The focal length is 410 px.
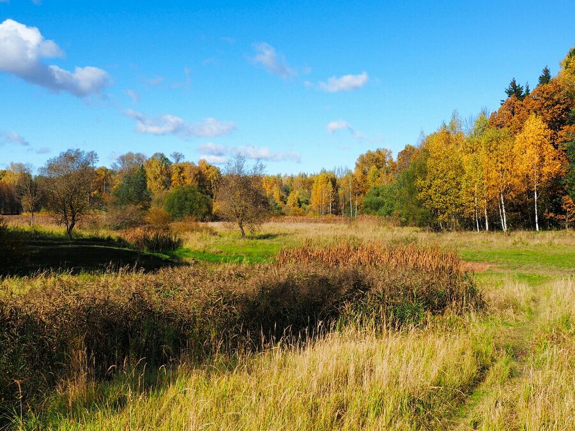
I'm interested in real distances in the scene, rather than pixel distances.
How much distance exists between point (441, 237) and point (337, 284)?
75.2 ft

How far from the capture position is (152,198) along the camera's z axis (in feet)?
188

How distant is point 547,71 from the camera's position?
145 feet

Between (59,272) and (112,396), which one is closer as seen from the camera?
(112,396)

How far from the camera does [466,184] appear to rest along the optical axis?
35.1 m

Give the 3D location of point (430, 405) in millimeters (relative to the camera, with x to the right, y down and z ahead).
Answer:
(1753, 2326, 5050)

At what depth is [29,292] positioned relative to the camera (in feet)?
21.1

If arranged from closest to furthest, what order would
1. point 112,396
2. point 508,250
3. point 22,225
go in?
point 112,396 < point 508,250 < point 22,225

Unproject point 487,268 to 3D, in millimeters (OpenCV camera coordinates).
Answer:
(8568, 2269, 17653)

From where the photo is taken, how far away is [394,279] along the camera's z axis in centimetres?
954

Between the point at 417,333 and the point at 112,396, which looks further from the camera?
the point at 417,333

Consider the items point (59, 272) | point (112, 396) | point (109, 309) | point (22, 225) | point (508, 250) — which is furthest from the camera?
point (22, 225)

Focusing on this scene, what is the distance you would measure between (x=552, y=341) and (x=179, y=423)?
6.60 meters

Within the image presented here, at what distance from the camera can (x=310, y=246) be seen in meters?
16.1

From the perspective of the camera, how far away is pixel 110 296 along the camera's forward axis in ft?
21.8

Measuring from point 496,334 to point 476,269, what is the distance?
409 inches

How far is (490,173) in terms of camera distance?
114ft

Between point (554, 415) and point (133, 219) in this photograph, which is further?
point (133, 219)

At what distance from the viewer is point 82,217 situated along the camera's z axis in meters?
28.2

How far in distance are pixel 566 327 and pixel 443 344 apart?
3.20 m

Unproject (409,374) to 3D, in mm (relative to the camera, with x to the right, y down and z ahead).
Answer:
(1596, 2074, 5391)

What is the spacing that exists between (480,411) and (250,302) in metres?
4.03

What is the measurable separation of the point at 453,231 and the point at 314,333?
3004 cm
